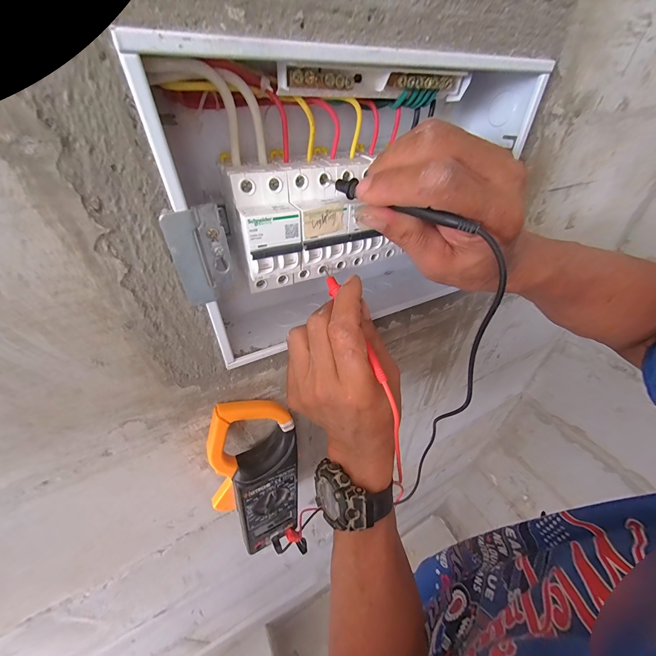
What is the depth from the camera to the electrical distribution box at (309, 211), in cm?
24.1
